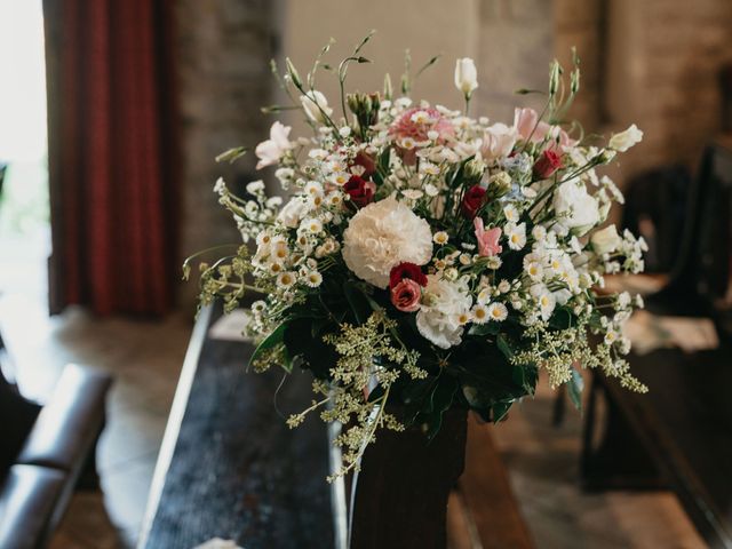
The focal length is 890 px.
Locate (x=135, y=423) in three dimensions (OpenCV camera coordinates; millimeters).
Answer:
(-899, 582, 3473)

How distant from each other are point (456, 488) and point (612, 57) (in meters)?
3.11

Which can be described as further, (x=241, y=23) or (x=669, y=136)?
(x=669, y=136)

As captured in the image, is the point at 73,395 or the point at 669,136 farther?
the point at 669,136

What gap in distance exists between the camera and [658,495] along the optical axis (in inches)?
120

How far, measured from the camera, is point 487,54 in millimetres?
4074

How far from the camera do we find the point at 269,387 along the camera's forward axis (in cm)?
236

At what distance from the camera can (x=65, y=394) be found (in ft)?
8.15

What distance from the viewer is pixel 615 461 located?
3072mm

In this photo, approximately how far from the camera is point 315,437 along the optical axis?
2084 millimetres

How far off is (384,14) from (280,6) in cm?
57

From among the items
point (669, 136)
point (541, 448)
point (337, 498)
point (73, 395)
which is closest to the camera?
point (337, 498)

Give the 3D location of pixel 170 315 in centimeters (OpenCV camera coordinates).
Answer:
(-104, 22, 475)

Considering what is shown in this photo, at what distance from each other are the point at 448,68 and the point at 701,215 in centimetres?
126

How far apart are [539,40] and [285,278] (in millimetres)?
3304

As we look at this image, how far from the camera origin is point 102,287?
4.61 meters

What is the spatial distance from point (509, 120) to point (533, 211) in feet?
9.21

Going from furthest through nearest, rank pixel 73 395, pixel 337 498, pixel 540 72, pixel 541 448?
pixel 540 72 > pixel 541 448 > pixel 73 395 > pixel 337 498

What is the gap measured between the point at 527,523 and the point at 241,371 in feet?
3.55

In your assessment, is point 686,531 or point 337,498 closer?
point 337,498

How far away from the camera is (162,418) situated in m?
3.53

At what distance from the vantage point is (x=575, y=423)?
11.8 feet

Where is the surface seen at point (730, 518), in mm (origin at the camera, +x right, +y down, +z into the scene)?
(776, 520, 1896)
